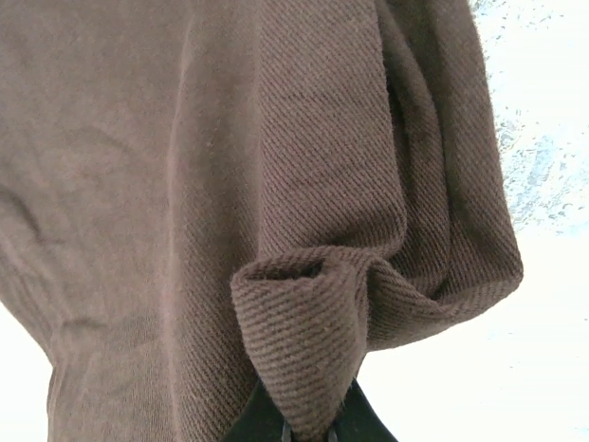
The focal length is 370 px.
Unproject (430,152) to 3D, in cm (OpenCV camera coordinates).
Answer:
(4.4, -2.2, 12.0)

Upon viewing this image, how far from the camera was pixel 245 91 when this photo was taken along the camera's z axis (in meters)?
0.15

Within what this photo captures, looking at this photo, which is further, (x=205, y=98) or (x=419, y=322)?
(x=205, y=98)

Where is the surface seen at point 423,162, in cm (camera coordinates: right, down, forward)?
(4.2, -1.9, 12.0)

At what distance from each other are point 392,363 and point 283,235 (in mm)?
81

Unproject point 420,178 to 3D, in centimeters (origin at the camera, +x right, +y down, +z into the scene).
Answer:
(4.1, -1.4, 11.9)

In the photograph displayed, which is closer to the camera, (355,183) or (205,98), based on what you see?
(355,183)

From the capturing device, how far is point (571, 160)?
113mm

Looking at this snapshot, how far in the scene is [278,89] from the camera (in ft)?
0.36

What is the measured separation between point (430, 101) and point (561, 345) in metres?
0.09

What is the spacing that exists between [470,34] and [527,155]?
0.137 ft

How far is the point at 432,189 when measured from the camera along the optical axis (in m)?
0.12

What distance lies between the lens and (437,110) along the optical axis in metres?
0.12

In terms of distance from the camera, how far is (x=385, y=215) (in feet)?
0.32

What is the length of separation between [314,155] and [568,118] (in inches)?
3.13

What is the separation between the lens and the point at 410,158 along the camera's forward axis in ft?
0.40

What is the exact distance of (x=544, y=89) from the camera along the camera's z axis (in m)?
0.11

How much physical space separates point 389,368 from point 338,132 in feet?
0.33

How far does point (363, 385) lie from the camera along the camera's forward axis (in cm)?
15.5
